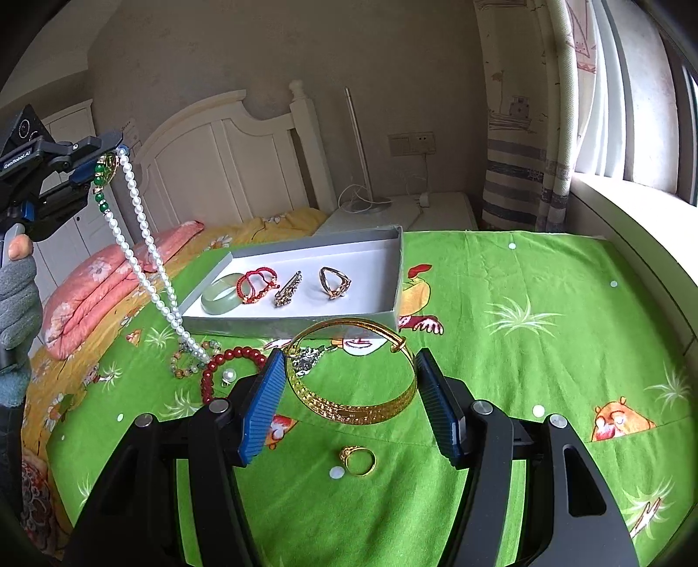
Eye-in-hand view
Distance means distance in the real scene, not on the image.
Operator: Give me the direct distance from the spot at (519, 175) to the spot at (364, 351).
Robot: ~63.1 centimeters
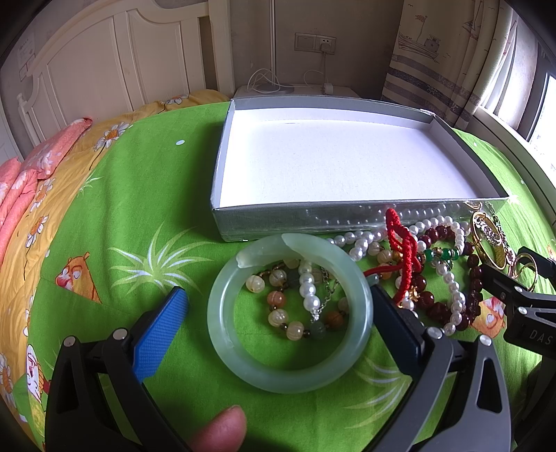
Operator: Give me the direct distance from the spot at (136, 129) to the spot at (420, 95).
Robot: ~80.4 centimeters
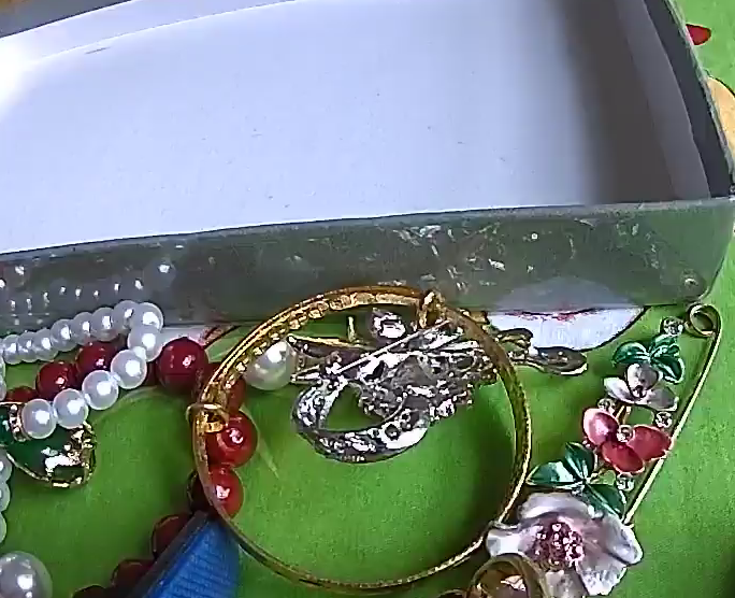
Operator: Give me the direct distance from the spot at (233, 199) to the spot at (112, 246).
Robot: ~5.0 centimeters
